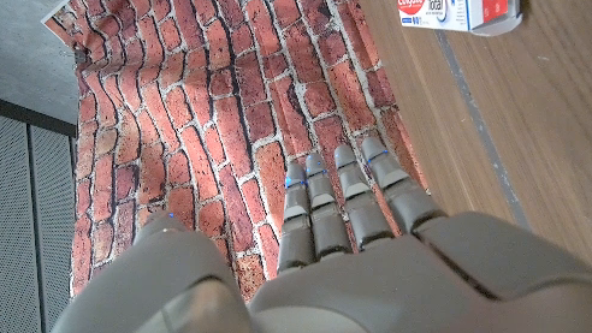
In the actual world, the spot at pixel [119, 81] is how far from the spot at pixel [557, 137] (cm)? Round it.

approx. 94 centimeters

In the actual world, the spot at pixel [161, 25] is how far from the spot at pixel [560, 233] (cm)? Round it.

approx. 100 centimeters

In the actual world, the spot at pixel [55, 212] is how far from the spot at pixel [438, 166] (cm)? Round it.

approx. 161 centimeters

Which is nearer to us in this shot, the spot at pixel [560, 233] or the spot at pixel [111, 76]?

the spot at pixel [560, 233]

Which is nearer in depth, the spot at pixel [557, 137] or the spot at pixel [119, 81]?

the spot at pixel [557, 137]

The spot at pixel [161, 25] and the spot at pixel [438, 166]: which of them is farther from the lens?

the spot at pixel [161, 25]

